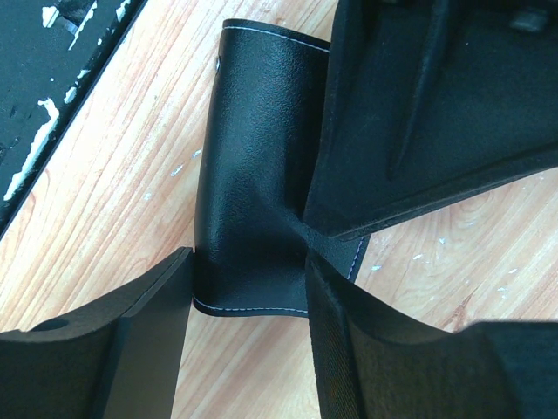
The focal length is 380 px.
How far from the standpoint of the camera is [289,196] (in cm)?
13.7

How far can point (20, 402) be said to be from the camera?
0.047 meters

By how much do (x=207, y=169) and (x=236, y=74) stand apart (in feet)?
0.112

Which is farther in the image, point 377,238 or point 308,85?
point 377,238

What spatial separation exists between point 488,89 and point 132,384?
3.93 inches

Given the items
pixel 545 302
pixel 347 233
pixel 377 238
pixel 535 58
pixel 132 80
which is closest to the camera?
pixel 535 58

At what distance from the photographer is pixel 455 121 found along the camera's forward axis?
0.295 feet

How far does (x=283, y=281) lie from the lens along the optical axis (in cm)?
14.5

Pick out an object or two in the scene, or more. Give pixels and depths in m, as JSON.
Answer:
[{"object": "card holder", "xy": [253, 192], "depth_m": 0.134}]

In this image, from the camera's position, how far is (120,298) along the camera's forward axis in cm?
9.1

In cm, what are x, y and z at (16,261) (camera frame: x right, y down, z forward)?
(-11.1, 2.2, 15.2)

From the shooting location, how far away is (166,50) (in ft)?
0.468

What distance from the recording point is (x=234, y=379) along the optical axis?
0.607 ft

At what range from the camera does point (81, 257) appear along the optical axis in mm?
157

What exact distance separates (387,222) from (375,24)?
54 millimetres

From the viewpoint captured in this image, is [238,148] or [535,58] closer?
[535,58]

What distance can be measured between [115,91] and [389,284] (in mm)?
150

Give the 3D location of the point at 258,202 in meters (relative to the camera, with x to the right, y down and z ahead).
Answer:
(-0.008, -0.003, 0.135)
